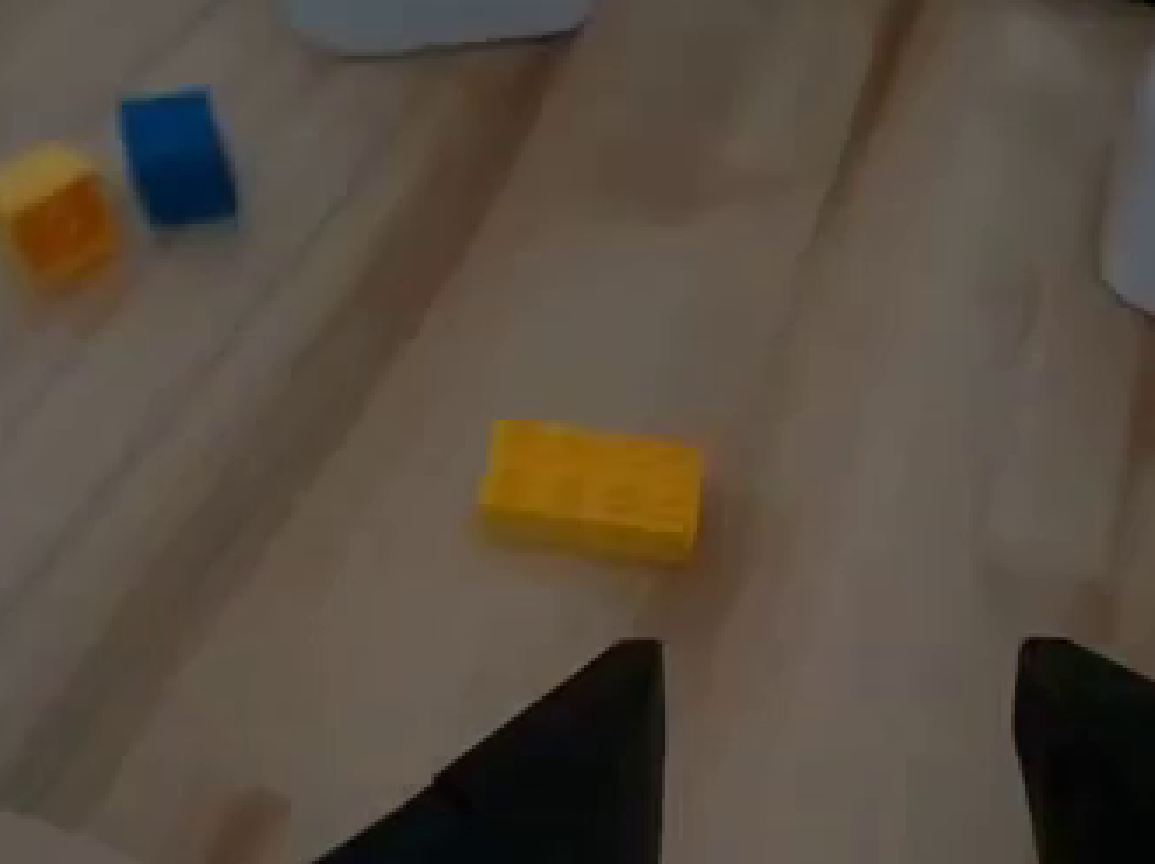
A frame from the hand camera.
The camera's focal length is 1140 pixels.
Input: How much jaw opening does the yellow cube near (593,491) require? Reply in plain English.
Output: The estimated width of the yellow cube near (593,491) is 0.035 m.
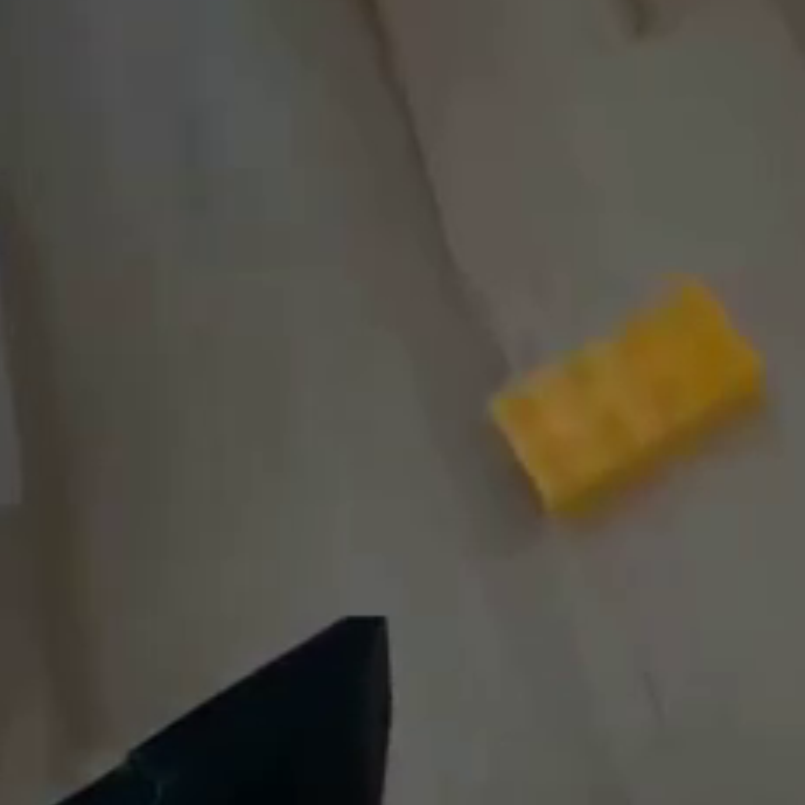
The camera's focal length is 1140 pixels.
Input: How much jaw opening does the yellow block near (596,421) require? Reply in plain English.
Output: The estimated width of the yellow block near (596,421) is 0.034 m.
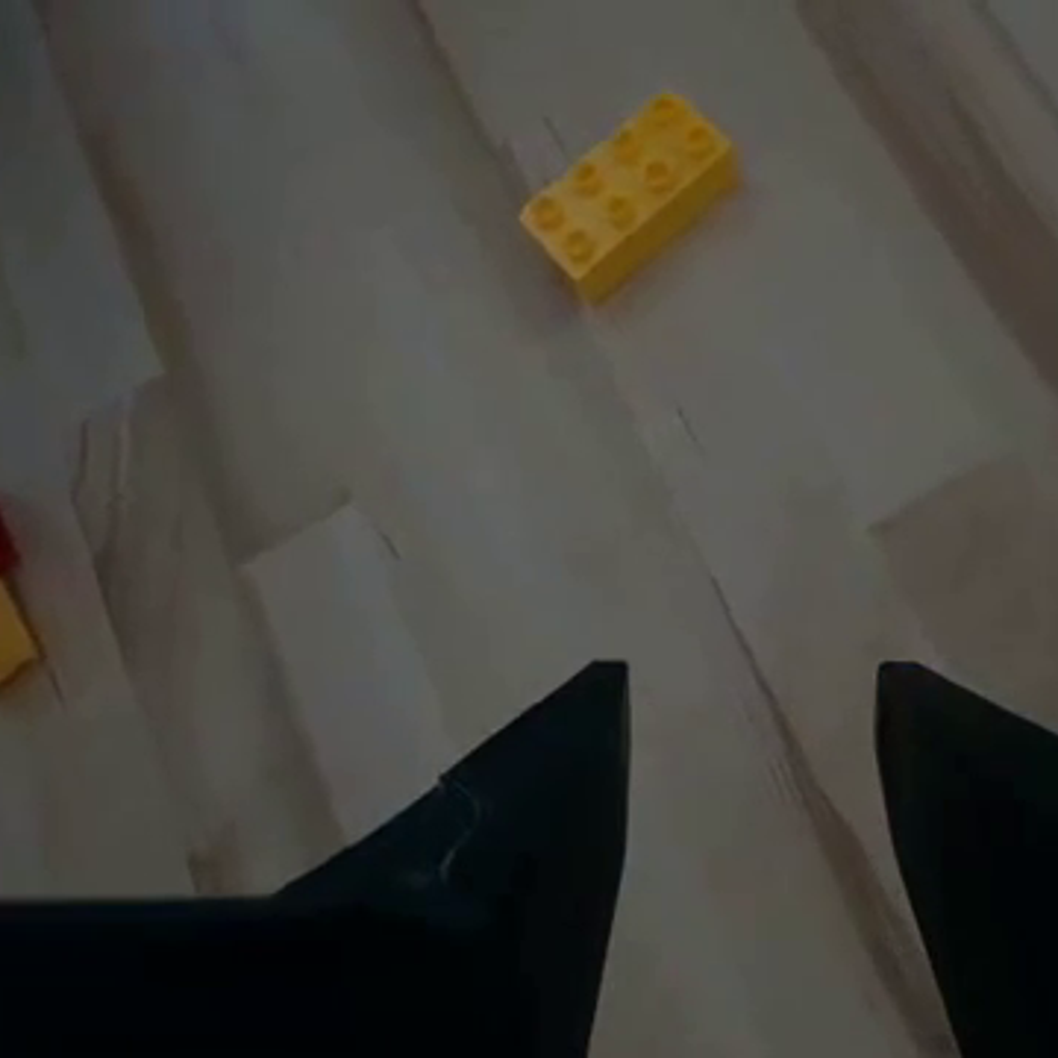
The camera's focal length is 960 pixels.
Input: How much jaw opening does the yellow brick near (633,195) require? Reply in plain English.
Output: The estimated width of the yellow brick near (633,195) is 0.036 m.
